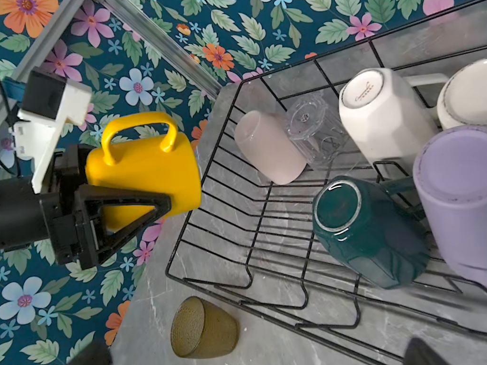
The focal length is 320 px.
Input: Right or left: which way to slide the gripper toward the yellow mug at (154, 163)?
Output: left
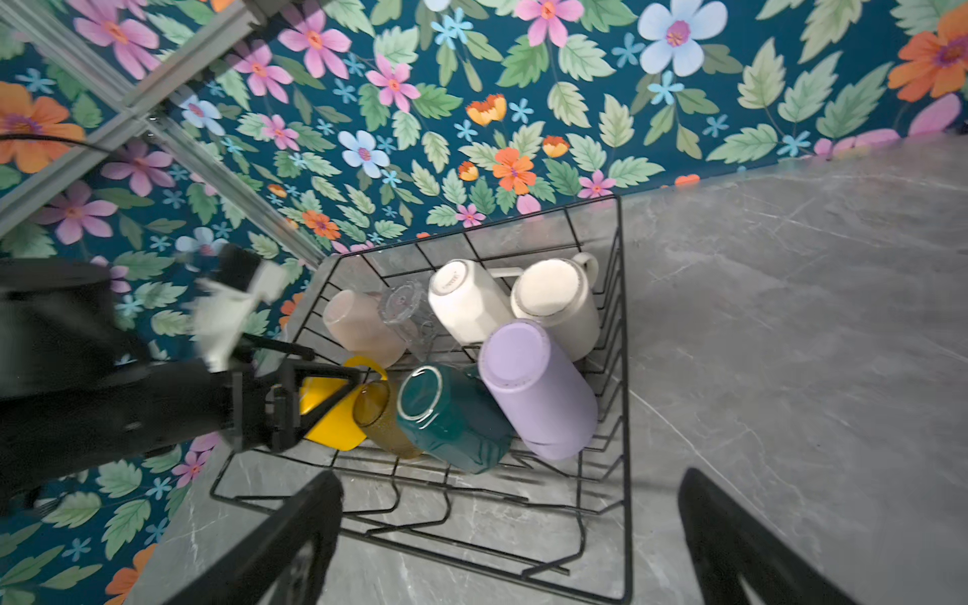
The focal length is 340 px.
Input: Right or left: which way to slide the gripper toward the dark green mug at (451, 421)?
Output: left
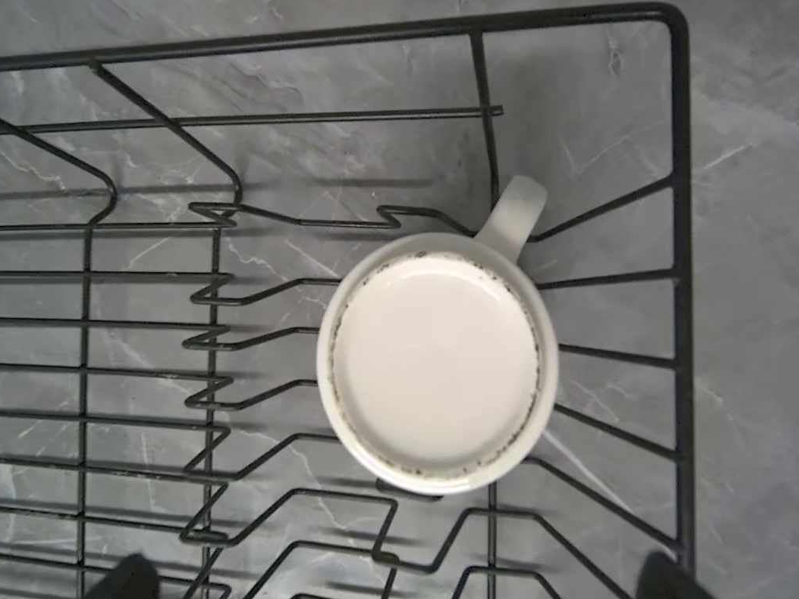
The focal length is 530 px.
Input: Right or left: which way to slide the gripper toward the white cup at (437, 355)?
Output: right
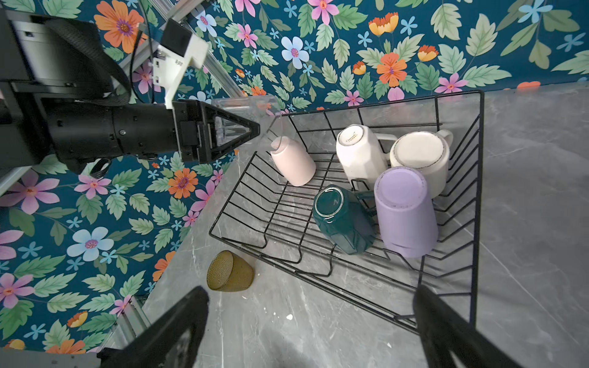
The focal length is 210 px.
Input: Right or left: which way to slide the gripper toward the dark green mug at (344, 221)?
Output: right
